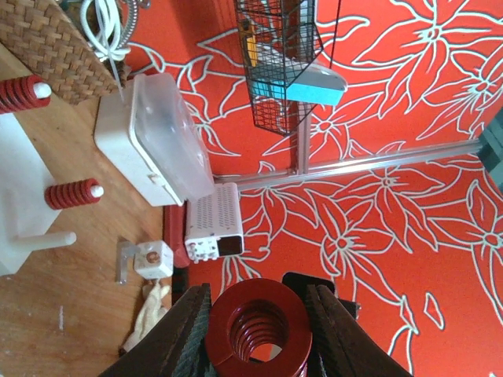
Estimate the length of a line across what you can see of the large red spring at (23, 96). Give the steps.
Actual span ~ 2.9 cm
Endpoints: (20, 77), (26, 108)
Span in pixels = sqrt((26 - 20)**2 + (108 - 77)**2) = 32 px
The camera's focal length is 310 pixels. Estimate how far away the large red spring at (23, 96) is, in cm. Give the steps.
Distance = focal length * actual span / span in pixels = 310 * 2.9 / 32 = 28.1 cm
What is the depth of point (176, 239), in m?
0.737
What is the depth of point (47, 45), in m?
0.338
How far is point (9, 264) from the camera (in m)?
0.288
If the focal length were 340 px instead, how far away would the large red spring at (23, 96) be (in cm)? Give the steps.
Distance = focal length * actual span / span in pixels = 340 * 2.9 / 32 = 30.8 cm
